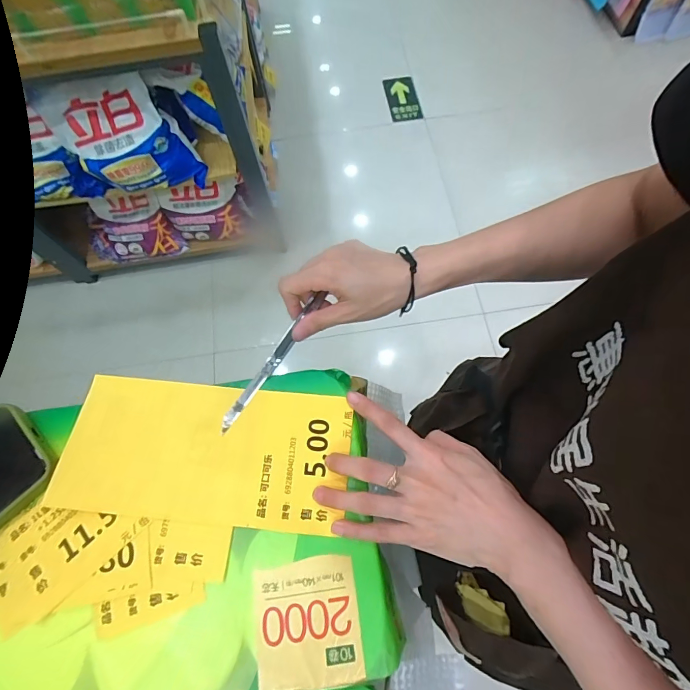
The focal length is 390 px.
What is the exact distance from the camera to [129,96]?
1.009 meters

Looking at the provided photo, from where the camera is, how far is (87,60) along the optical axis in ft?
2.771

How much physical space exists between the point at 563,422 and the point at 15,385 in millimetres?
1697

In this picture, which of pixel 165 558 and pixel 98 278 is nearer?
pixel 165 558

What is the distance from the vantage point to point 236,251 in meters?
1.563

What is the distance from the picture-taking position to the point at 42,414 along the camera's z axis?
331 mm

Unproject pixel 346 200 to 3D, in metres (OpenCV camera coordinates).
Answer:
(0.006, -0.738, 1.994)

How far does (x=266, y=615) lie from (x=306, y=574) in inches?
1.50

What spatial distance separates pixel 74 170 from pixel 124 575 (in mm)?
1214

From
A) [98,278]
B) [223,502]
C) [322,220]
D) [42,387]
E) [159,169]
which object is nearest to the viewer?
[223,502]

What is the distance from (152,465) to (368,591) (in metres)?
0.188

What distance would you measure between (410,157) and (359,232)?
17.03 inches

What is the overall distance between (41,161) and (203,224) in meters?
0.464

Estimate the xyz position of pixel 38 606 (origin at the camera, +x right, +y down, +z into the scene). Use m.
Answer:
(-0.214, 0.183, 0.273)

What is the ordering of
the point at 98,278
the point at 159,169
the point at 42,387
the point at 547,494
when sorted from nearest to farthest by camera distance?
the point at 547,494
the point at 159,169
the point at 42,387
the point at 98,278

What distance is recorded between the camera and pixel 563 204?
0.328 metres

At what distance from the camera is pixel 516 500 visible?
0.896ft

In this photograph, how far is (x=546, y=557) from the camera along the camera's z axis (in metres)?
0.248

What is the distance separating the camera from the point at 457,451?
0.305m

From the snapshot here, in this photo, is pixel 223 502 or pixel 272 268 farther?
pixel 272 268

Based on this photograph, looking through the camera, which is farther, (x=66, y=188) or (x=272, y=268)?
(x=272, y=268)

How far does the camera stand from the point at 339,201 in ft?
6.407

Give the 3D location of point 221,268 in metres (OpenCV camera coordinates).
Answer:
(-0.504, -0.313, 1.597)
